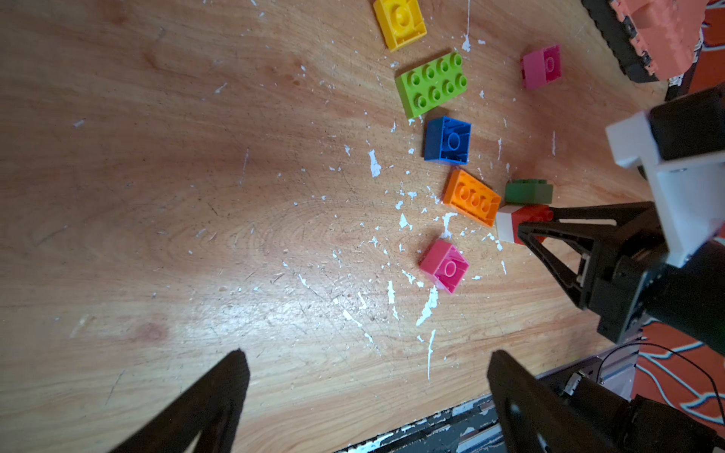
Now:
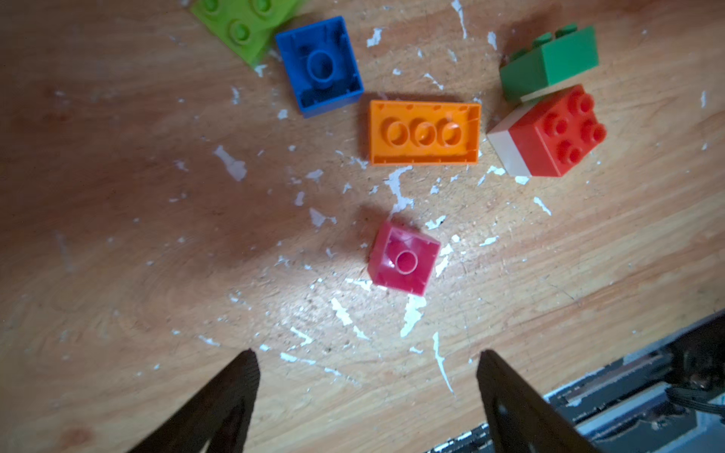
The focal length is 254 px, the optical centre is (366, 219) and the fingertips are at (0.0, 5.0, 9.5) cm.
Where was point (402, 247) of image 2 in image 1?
[449, 259]
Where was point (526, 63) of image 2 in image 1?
[524, 187]
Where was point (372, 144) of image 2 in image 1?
[452, 193]
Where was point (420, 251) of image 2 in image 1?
[458, 266]
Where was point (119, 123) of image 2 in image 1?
[326, 105]
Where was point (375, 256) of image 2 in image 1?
[432, 259]
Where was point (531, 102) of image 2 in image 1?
[519, 204]
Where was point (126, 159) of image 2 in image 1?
[318, 128]
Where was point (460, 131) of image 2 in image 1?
[488, 206]
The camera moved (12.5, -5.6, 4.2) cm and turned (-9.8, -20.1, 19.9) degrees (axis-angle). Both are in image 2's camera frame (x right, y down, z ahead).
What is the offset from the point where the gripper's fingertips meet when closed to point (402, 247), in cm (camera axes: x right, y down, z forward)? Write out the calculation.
Match in image 1: (449, 259)
Lens distortion: small
Corrected for the turn = (449, 259) rotated by (9.8, 20.1, -19.9) degrees = (567, 165)
Shift in x = 567 − 402 = 165 px
Pixels from centre = 567 − 366 = 201 px
Depth = (focal length × move right − pixels from centre × move ahead) / shift = (254 × 12.5 − 201 × 4.2) / 165 = (3175 − 844.2) / 165 = 2330.8 / 165 = 14.1 cm
Right of the camera = (x − centre x) × depth / focal length = (402 − 366) × 14.1 / 254 = 2.0 cm
Down from the camera = (y − centre y) × depth / focal length = (247 − 219) × 14.1 / 254 = 1.6 cm
From the fingertips = (right, down, depth) − fingertips = (2.0, 1.6, 14.1) − (0.0, 5.0, 9.5) = (2.0, -3.4, 4.6) cm
Is that point where the fingertips would close? no
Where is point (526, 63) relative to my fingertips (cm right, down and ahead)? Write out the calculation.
Match in image 1: (524, 187)
Lens distortion: small
Corrected for the turn = (524, 187) rotated by (9.8, 20.1, -19.9) degrees = (665, 24)
Shift in x = 665 − 526 = 139 px
Pixels from centre = 665 − 366 = 299 px
Depth = (focal length × move right − pixels from centre × move ahead) / shift = (254 × 12.5 − 299 × 4.2) / 139 = (3175 − 1255.8) / 139 = 1919.2 / 139 = 13.8 cm
Right of the camera ≈ 8.7 cm
Down from the camera ≈ -7.9 cm
From the fingertips = (right, down, depth) − fingertips = (8.7, -7.9, 13.8) − (0.0, 5.0, 9.5) = (8.7, -12.9, 4.3) cm
Is that point where the fingertips would close? no
